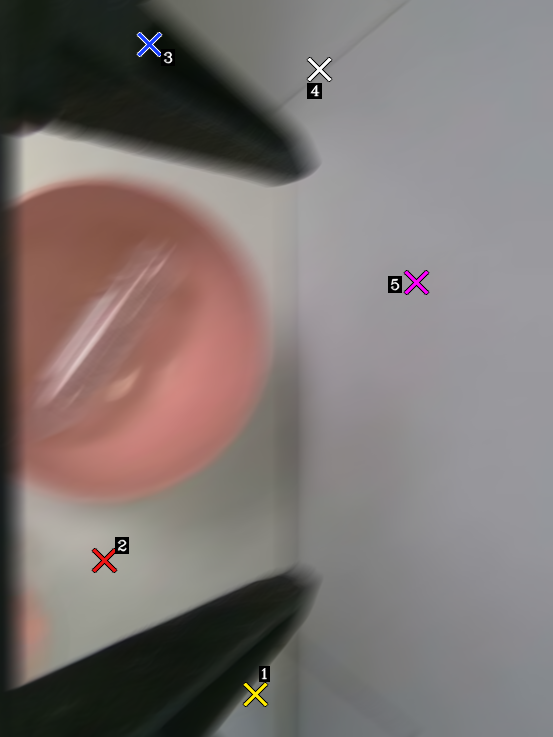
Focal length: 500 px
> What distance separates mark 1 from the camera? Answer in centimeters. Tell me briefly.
Approximately 34.8 centimetres.
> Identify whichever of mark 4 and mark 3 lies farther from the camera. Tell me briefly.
Mark 4, I'd say.
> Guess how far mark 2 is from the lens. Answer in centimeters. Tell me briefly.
About 30.0 centimetres from the camera.
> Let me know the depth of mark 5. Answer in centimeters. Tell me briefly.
Estimated at 26.3 centimetres.
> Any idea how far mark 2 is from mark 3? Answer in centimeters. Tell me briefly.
Close to 29.2 centimetres.
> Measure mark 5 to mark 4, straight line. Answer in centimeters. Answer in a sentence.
It comes to 17.3 centimetres.
